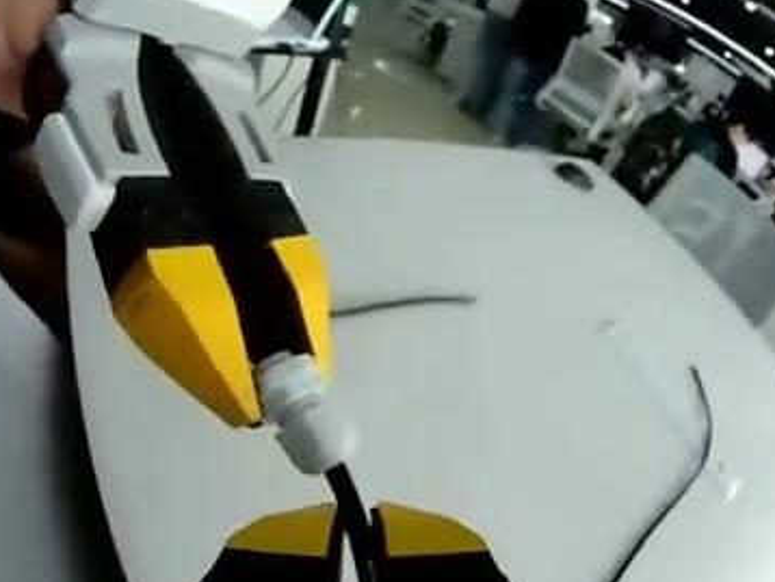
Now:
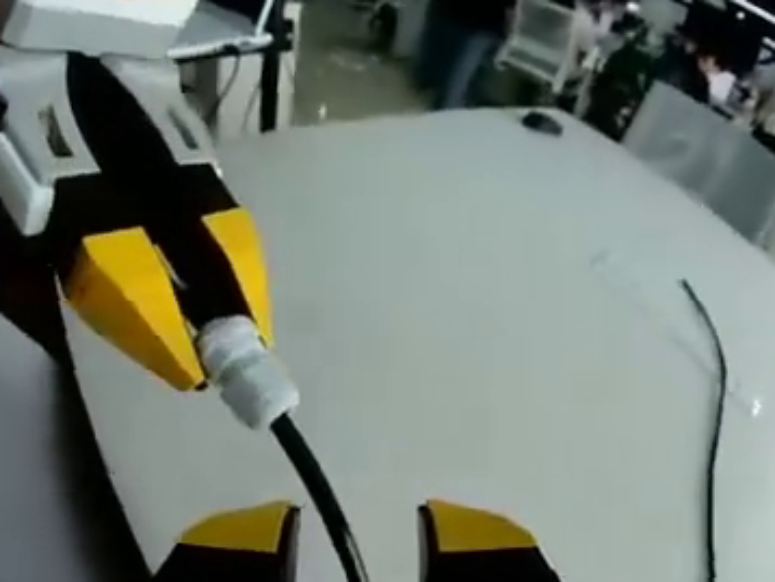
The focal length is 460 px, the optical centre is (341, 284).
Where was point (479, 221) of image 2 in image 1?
[500, 268]
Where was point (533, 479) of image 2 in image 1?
[510, 537]
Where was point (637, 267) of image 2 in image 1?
[644, 339]
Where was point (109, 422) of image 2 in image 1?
[105, 414]
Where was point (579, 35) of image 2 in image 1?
[623, 89]
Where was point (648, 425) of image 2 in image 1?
[627, 500]
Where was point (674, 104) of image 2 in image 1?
[704, 175]
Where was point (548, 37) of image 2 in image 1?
[593, 85]
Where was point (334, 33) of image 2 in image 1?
[382, 41]
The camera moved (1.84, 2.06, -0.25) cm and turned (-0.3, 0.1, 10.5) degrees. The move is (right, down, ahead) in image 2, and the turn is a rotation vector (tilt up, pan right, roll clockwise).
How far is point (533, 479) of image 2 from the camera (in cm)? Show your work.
In image 1: (510, 537)
Lens distortion: too large to triangulate
Depth ≈ 30.6 cm
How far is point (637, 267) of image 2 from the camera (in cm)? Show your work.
In image 1: (644, 339)
Lens distortion: too large to triangulate
Depth ≈ 55.6 cm
